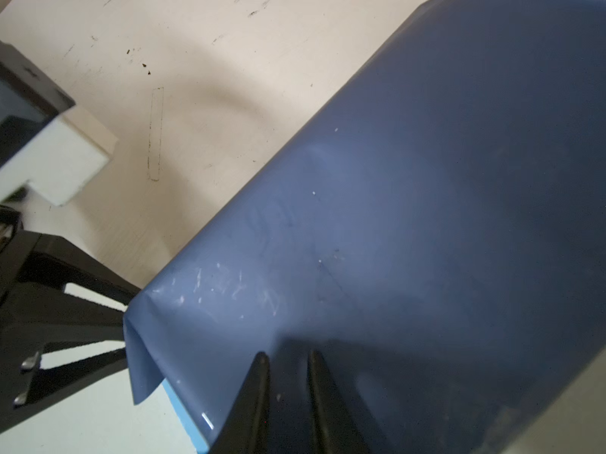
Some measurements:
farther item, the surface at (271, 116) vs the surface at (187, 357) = surface at (271, 116)
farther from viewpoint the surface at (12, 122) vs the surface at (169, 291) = surface at (169, 291)
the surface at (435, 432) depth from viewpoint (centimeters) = 9.0
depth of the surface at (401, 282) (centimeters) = 10.0
